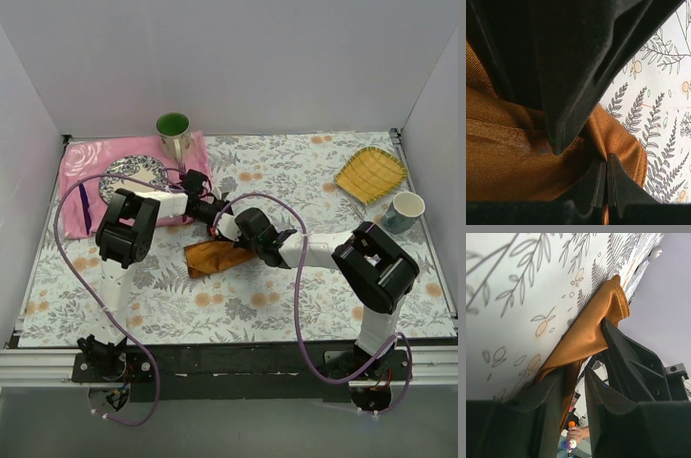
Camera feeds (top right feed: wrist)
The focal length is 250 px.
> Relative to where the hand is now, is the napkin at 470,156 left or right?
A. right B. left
B
